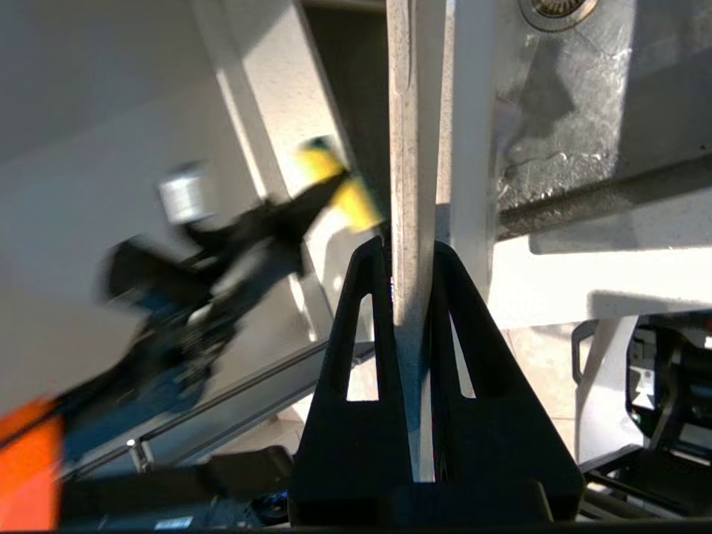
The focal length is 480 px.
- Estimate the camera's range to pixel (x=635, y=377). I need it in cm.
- Approx. 123.1 cm.
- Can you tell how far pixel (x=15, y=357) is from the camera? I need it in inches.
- Approx. 25.4 in.
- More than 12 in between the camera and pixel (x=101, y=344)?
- Yep.
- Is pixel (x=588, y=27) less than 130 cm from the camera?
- Yep.
